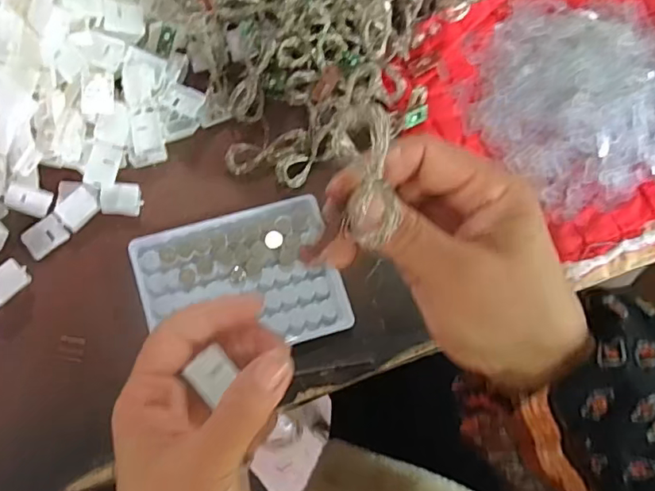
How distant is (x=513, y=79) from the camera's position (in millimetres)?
425

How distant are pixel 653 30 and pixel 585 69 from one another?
76mm

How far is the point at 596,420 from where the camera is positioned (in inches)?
9.48

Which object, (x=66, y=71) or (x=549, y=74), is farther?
(x=549, y=74)

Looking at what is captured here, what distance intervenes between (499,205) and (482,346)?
6.1cm

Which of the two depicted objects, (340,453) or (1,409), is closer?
(1,409)

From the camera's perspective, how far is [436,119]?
41.0 cm

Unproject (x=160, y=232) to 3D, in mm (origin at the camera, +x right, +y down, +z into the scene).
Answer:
(-113, -8, 349)

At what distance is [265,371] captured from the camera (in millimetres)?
218

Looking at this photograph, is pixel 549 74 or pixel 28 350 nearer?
pixel 28 350

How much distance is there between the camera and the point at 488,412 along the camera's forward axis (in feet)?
0.886

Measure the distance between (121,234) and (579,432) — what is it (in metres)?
0.279

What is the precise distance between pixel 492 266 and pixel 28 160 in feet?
0.906

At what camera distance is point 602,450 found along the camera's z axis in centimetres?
24.5

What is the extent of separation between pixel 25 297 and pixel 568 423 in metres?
0.314

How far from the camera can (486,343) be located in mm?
241

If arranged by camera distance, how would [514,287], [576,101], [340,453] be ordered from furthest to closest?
[340,453], [576,101], [514,287]

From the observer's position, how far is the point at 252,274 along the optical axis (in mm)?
354

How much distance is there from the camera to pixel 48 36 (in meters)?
0.299

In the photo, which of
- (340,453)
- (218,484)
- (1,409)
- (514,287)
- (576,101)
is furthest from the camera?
(340,453)

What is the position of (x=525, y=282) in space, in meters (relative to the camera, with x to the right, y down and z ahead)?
(0.078, 0.016, 0.233)

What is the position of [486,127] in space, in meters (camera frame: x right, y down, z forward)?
(0.108, -0.082, 0.412)

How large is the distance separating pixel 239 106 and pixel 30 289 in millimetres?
187
